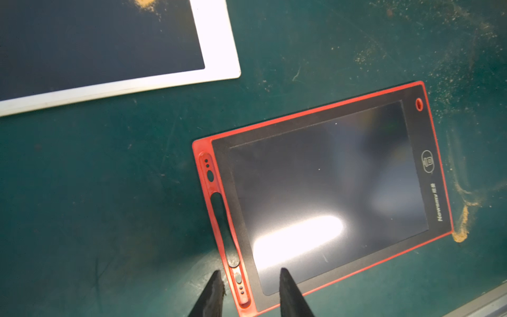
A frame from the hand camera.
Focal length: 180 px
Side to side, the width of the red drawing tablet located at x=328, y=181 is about 14.6 centimetres.
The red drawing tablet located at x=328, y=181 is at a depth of 15.8 centimetres.
